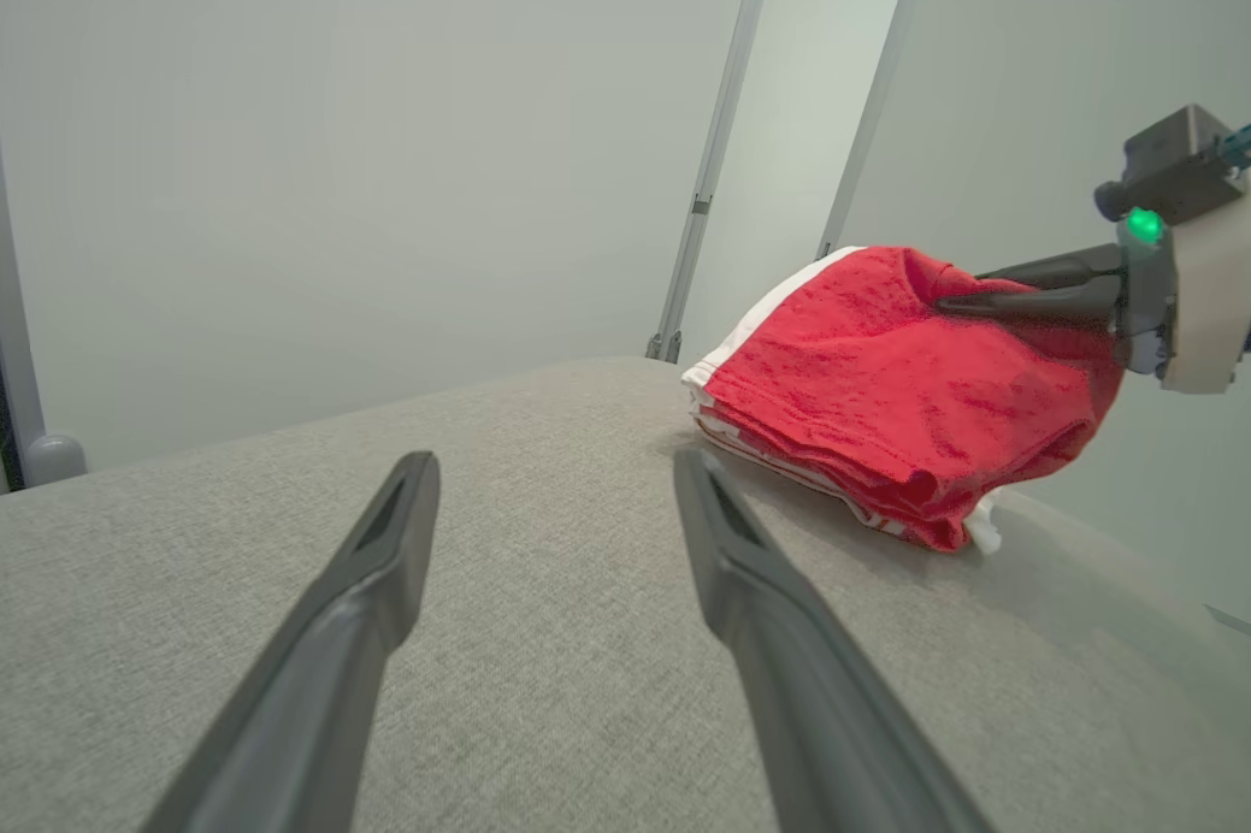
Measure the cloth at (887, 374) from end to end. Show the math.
True span: about 17.7 cm
Edge pixels: (757, 304), (1060, 468)
Span in the image = sqrt((1060 - 757)^2 + (468 - 304)^2) = 345 px
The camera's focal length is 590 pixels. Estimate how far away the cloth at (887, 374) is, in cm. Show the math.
Depth = focal length * true span / span in the image = 590 * 17.7 / 345 = 30.3 cm
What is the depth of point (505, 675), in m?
0.186
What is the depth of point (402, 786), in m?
0.148
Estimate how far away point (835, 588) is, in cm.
26.8
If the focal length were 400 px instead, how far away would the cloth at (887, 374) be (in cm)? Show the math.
Depth = focal length * true span / span in the image = 400 * 17.7 / 345 = 20.5 cm
